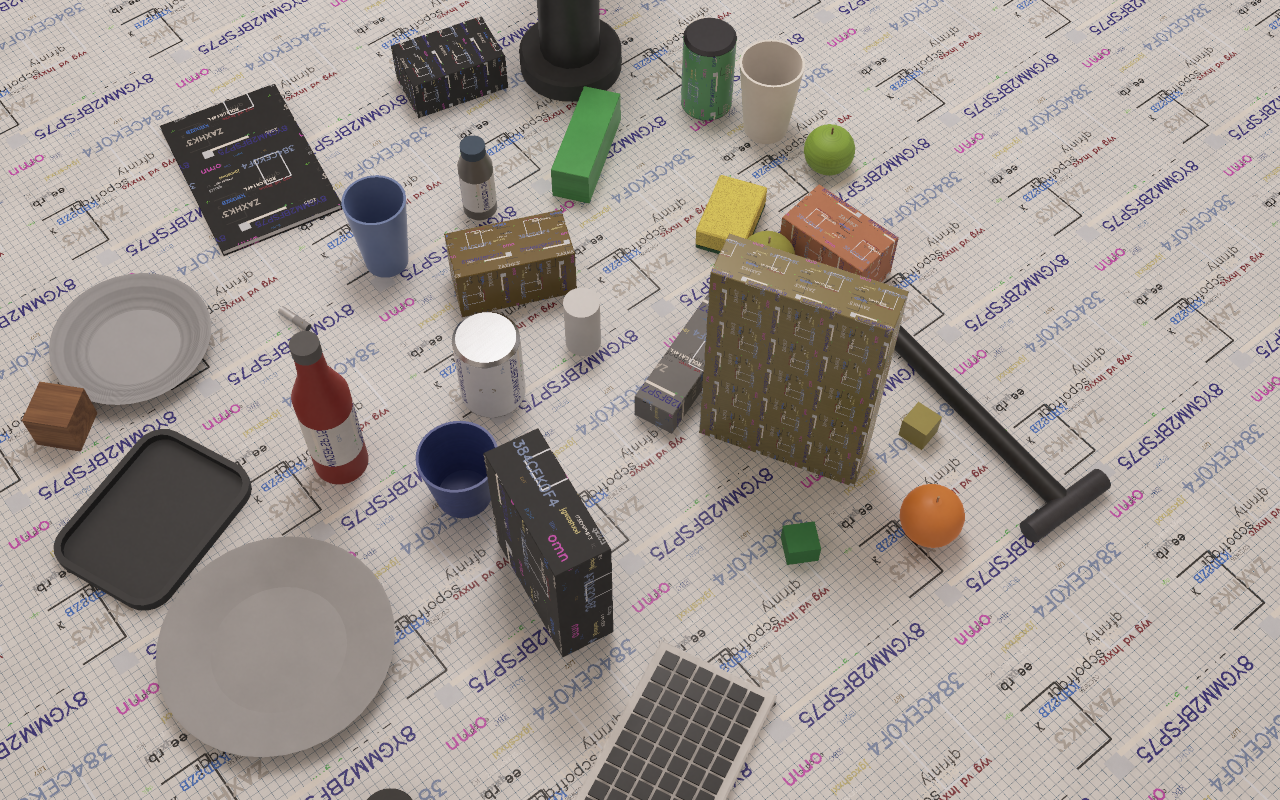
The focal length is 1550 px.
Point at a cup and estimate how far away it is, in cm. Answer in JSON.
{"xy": [383, 237], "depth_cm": 177.2}
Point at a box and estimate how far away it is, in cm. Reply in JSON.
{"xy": [839, 235], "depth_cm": 179.5}
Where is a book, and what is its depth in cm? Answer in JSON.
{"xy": [250, 169], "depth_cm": 192.4}
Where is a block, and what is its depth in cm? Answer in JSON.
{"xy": [800, 543], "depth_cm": 163.0}
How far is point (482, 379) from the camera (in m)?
1.673
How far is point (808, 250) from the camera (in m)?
1.816
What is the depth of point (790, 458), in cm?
170.1
